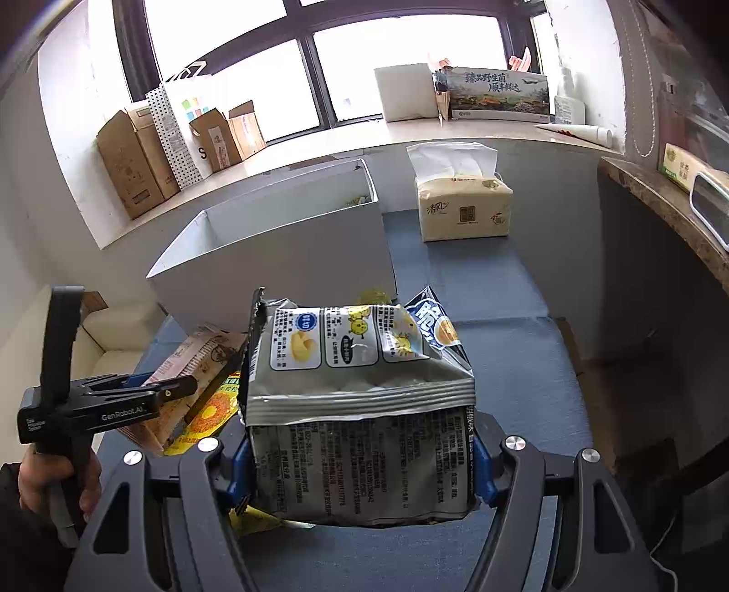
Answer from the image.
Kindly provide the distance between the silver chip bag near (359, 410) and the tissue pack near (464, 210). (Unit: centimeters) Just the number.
34.3
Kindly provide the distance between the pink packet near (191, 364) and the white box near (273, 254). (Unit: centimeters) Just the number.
13.7
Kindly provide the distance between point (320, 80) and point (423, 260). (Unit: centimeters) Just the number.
84.3
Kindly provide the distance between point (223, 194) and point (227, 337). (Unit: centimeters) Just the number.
37.1
